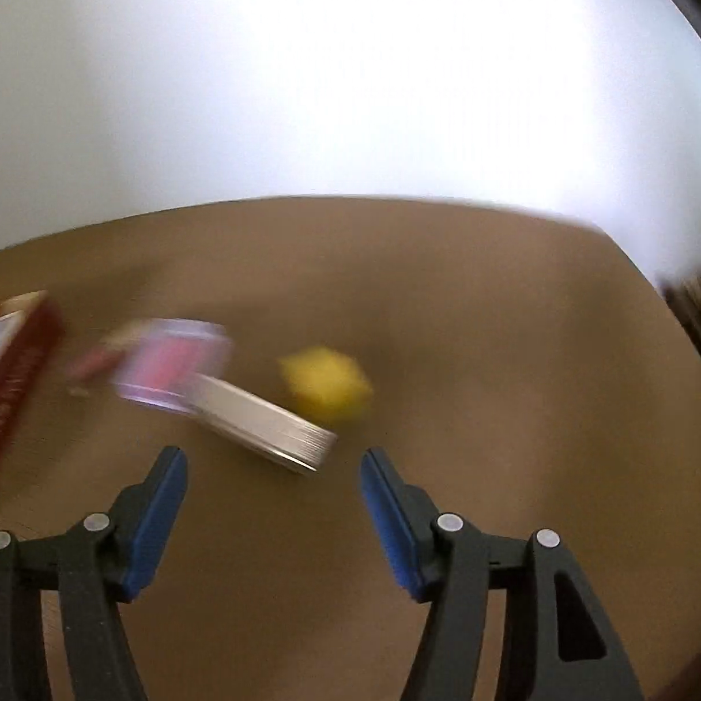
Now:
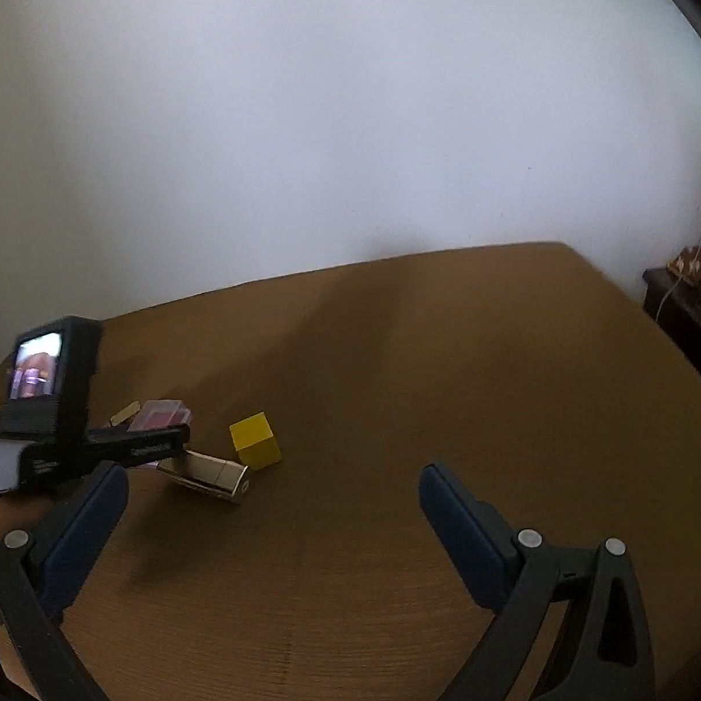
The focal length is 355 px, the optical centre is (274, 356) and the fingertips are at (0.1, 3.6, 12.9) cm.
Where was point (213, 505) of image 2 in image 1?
[274, 461]
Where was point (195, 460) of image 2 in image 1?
[242, 402]
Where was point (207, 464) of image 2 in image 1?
[260, 412]
